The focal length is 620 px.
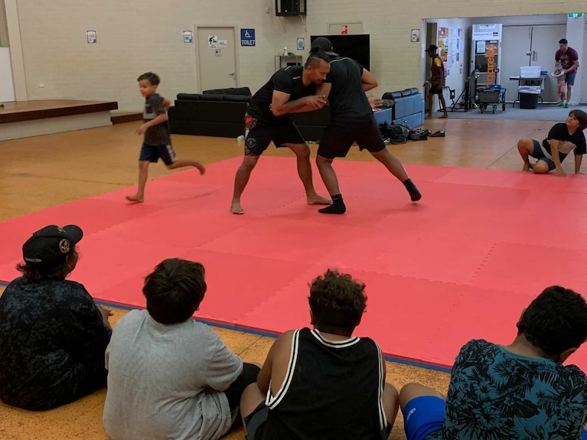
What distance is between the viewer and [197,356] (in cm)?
236

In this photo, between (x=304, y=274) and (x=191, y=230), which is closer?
(x=304, y=274)

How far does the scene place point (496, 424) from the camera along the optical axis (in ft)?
6.15

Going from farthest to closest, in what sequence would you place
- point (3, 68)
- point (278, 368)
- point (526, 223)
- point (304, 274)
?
point (3, 68)
point (526, 223)
point (304, 274)
point (278, 368)

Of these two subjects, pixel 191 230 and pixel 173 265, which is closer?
pixel 173 265

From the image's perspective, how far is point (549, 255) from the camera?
4.63 metres

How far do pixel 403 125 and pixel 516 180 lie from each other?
14.5 ft

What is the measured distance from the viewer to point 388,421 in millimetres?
2377

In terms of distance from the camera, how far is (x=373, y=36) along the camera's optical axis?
47.3ft

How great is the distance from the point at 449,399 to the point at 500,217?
3937 millimetres

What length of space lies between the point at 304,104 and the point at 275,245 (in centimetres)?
133

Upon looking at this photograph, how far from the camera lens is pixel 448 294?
3965mm

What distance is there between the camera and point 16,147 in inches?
428

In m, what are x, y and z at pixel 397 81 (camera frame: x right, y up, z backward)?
(2.42, 3.22, -14.48)

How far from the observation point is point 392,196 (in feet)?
21.4

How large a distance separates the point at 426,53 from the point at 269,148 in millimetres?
6302

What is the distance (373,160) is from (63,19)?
30.4 feet

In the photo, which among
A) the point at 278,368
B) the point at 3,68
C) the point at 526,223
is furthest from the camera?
the point at 3,68

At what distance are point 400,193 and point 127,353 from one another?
471 centimetres

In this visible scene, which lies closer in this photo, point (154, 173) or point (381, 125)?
point (154, 173)

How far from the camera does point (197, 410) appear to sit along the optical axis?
246 centimetres

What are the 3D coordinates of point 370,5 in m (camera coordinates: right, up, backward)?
(1.76, 4.93, -14.31)

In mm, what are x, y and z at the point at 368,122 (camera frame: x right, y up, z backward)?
(693, 905, -5750)
